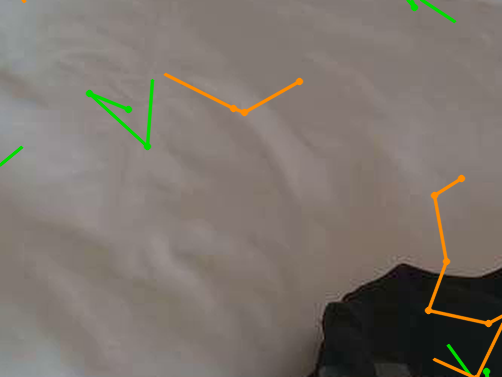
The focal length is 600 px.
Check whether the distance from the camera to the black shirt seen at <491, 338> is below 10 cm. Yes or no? no
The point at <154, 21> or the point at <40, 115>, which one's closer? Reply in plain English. The nearer one is the point at <40, 115>.
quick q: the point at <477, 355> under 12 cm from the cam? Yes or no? no
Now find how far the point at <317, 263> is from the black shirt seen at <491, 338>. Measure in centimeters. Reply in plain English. About 9.0 cm, straight-line.
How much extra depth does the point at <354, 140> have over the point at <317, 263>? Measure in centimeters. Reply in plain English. About 9.9 cm further away.
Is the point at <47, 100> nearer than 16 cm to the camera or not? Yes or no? no
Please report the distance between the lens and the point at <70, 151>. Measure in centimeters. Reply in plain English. 27.6 cm, roughly.
